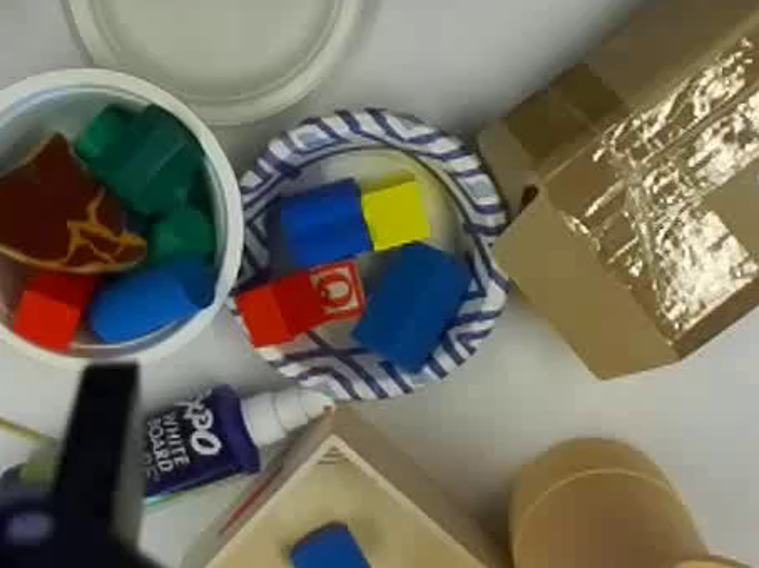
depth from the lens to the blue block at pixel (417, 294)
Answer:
61.7 cm
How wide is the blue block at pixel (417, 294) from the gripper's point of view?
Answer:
4.3 cm
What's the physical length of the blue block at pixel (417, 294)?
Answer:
6.1 cm
